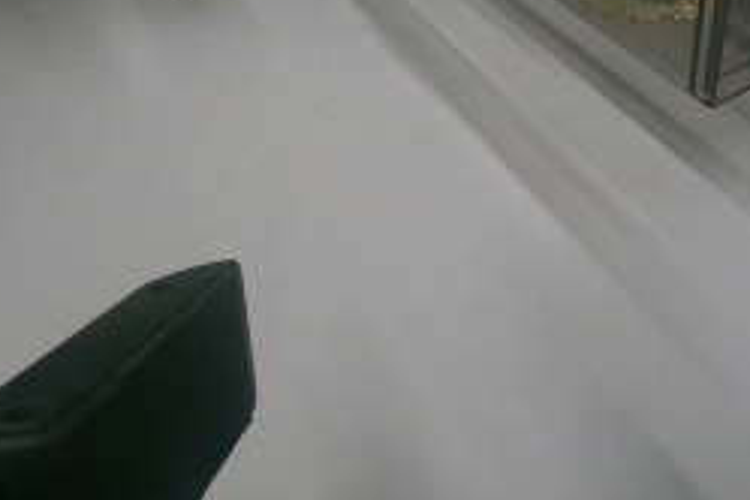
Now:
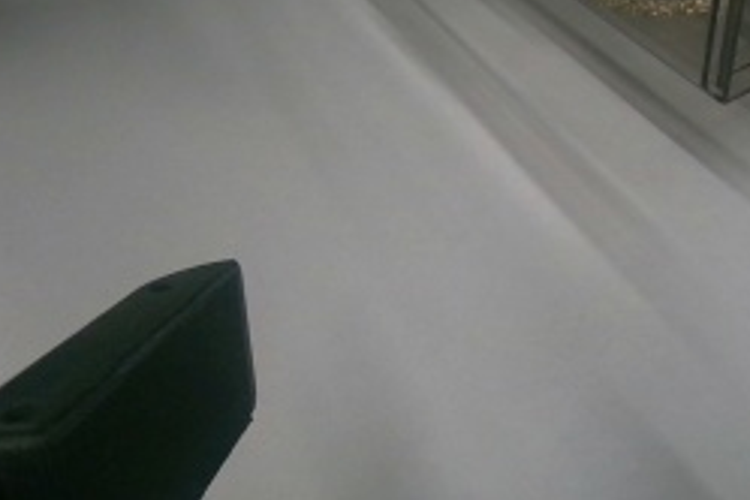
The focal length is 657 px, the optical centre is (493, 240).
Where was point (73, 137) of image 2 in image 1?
[67, 146]
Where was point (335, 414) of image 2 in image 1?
[330, 419]
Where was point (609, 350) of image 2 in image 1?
[602, 353]
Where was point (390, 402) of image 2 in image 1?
[384, 406]
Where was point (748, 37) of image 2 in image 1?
[736, 42]
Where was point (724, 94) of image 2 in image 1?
[711, 99]
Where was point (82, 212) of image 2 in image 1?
[77, 221]
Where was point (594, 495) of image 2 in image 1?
[587, 497]
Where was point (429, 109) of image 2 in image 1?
[421, 116]
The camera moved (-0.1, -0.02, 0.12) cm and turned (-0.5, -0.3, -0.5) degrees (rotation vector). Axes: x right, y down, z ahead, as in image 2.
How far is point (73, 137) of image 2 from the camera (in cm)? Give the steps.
Match in image 1: (67, 146)
Lens distortion: small
Corrected for the turn = (67, 146) rotated by (0.5, 0.3, 0.5) degrees = (72, 137)
Disparity in x = 72 - 73 = -1 px, too small to triangulate
Depth by eye ≈ 20.6 cm
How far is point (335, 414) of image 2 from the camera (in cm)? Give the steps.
Match in image 1: (330, 419)
Lens distortion: small
Corrected for the turn = (330, 419) rotated by (0.5, 0.3, 0.5) degrees = (332, 411)
Disparity in x = 332 - 335 = -3 px, too small to triangulate
Depth by eye ≈ 13.8 cm
